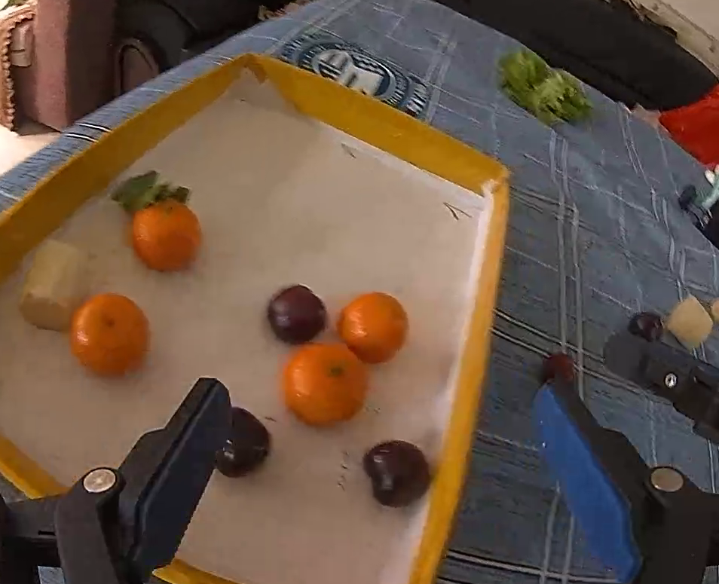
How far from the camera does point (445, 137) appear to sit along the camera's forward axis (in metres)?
0.322

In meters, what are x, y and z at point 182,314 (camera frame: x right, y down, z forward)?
(-0.087, 0.012, 0.215)

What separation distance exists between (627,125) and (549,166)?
12.50 inches

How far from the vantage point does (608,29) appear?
1.211 m

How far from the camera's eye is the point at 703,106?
0.974m

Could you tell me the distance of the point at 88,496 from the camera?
68mm

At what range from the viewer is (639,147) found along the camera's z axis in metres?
0.572

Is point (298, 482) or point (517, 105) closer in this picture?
point (298, 482)

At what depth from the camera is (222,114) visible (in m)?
0.313

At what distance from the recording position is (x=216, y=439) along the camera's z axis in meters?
0.103

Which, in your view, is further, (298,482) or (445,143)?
(445,143)

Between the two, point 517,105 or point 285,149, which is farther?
point 517,105

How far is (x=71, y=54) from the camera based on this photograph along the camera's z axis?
1010 mm

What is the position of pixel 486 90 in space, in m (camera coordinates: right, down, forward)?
(0.148, -0.236, 0.493)

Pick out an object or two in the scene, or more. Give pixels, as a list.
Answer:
- tray (465, 354)

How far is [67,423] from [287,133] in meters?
0.251

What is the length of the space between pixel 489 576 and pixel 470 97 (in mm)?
462

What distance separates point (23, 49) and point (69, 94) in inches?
9.27
